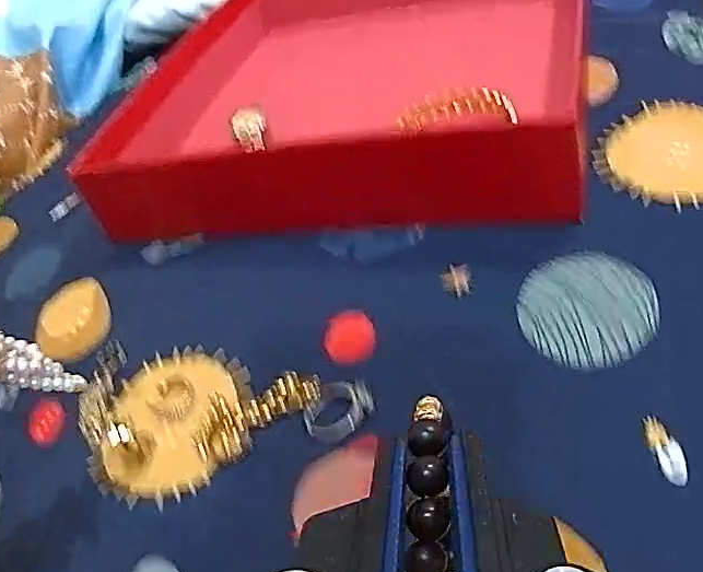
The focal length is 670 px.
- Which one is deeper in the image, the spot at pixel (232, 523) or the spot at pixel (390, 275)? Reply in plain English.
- The spot at pixel (390, 275) is the farther one.
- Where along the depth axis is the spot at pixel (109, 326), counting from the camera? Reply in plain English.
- Roughly 300mm.
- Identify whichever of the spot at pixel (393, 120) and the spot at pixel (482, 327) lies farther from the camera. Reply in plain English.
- The spot at pixel (393, 120).
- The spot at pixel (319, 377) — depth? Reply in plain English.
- Around 243mm.
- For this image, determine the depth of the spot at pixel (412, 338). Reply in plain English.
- Around 242mm.
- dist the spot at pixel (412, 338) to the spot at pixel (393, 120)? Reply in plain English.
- My estimate is 146mm.
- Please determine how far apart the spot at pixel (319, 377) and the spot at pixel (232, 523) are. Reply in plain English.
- About 62mm, straight-line.
